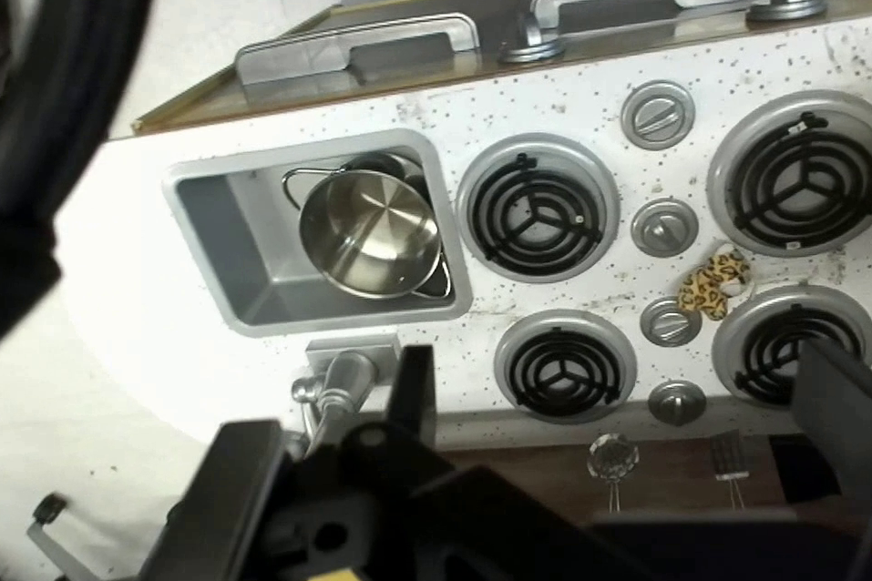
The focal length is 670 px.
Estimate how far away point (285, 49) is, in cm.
62.9
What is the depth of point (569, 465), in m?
0.653
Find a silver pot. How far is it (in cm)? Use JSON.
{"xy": [370, 237], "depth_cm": 59.6}
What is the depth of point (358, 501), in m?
0.100
